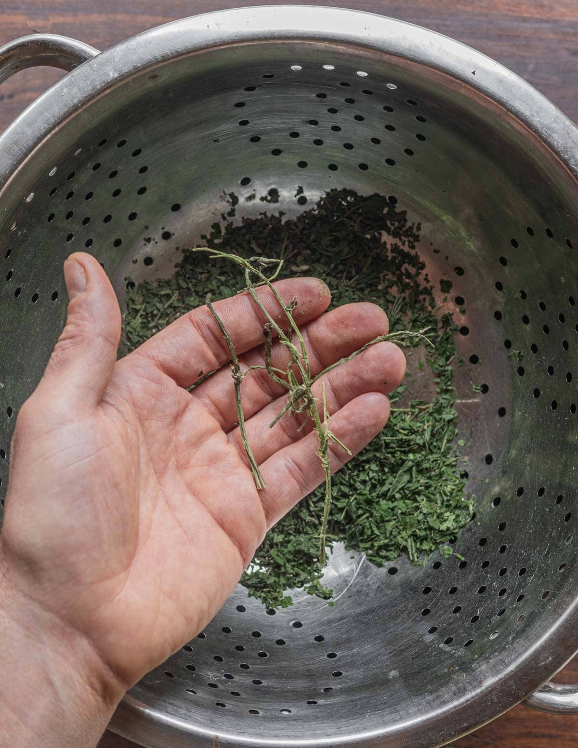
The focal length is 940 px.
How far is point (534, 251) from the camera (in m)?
0.35
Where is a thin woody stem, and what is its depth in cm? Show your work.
Position in the image: (292, 374)
Endpoints: (256, 249), (323, 563)
Apparent span = sqrt((323 - 256)**2 + (563 - 249)**2) = 321 px
Physical span ~ 11.5 cm
Depth = focal length * physical span / apparent span = 940 * 11.5 / 321 = 33.7 cm
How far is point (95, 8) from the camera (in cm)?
36.8
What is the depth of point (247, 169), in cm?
37.9
